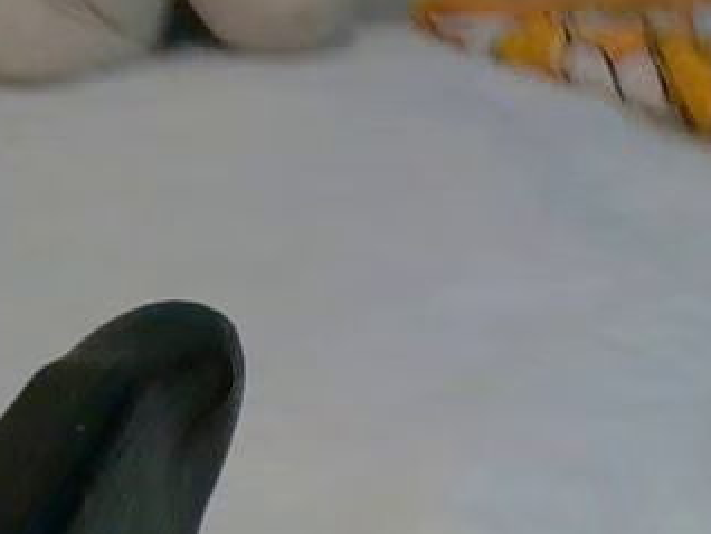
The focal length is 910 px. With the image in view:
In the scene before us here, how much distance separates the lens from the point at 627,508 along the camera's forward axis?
378mm

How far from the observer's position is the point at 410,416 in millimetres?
443

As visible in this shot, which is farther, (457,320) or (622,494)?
(457,320)

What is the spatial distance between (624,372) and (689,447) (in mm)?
66

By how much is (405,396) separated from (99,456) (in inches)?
15.49

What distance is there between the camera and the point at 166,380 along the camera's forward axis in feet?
0.277

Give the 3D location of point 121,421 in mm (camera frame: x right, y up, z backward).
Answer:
(-18, -12, -75)

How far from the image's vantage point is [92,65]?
101.0cm

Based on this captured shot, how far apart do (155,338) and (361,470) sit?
12.94 inches

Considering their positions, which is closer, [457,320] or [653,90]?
[457,320]

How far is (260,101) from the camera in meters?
0.896

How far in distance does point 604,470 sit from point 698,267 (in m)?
0.226

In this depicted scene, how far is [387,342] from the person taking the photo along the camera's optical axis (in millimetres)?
504

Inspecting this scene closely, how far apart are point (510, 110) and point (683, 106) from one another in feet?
0.527

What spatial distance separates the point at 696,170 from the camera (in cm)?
73.1

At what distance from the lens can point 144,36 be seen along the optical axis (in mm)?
1060

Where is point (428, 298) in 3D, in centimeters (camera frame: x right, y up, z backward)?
(4.4, -1.9, -55.1)

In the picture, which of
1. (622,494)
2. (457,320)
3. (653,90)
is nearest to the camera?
(622,494)

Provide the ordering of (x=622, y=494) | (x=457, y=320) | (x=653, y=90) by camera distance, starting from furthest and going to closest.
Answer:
(x=653, y=90), (x=457, y=320), (x=622, y=494)

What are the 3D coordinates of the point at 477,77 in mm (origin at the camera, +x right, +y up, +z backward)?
(129, 199, -953)

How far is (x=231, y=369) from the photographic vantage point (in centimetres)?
10.2

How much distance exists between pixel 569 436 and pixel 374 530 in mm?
108

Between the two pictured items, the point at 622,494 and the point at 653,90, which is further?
the point at 653,90
